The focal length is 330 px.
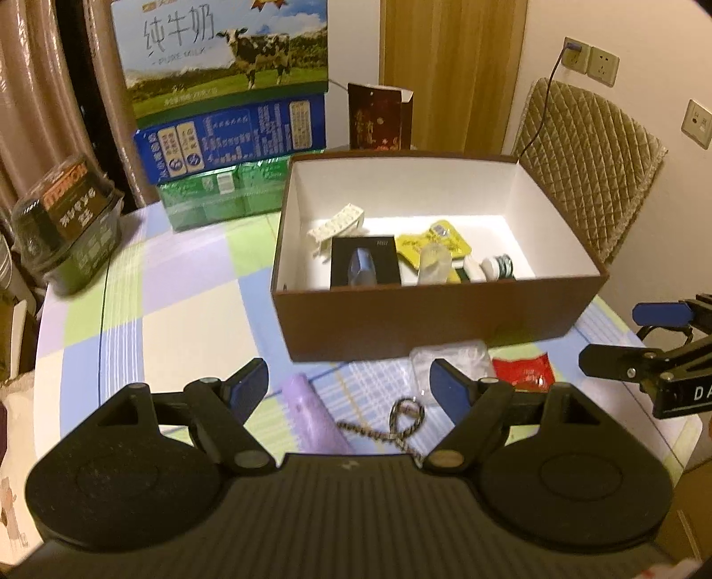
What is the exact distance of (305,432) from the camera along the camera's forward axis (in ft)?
0.945

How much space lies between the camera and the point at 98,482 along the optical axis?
0.042 m

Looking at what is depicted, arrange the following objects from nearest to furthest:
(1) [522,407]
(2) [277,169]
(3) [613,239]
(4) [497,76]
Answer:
(1) [522,407] < (2) [277,169] < (3) [613,239] < (4) [497,76]

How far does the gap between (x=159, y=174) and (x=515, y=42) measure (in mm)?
976

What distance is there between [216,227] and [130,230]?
0.190 metres

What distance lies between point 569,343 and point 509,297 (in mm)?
167

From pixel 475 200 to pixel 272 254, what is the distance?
32.9cm

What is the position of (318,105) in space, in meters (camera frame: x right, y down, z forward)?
(-0.044, -0.253, 0.423)

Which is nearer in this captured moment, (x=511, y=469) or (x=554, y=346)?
(x=511, y=469)

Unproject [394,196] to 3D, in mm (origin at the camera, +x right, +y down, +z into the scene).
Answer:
(68, -131, 485)

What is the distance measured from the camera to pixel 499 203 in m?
0.499

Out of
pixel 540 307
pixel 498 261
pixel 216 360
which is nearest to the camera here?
pixel 540 307

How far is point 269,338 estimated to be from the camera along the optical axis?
0.375 m

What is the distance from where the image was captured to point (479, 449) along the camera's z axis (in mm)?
63

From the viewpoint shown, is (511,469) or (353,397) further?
(353,397)

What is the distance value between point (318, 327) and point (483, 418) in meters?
0.233

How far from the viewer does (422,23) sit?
54.8cm

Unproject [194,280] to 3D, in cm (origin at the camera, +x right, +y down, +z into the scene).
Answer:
(-22.0, -0.4, 43.5)

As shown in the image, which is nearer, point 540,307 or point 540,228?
point 540,307

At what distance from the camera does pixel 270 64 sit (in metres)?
0.353

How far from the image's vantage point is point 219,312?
1.309 ft

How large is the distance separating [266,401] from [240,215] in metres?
0.317

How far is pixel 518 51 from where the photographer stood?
2.337 ft
